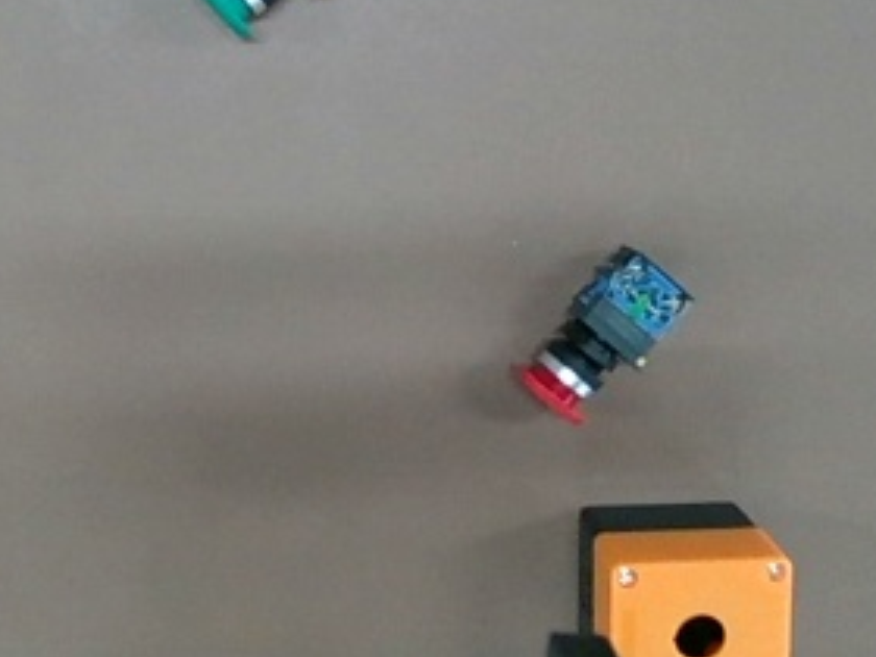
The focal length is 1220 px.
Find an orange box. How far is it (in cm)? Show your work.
Location: (686, 586)
Opposite edges: (583, 608), (789, 608)
Size in the image = 789 - 583 = 206 px
True size: about 8.6 cm
Distance = focal length * true size / size in the image = 1220 * 8.6 / 206 = 50.9 cm
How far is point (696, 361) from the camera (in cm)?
56.0
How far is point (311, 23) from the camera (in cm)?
53.9
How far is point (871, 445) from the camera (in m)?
0.565
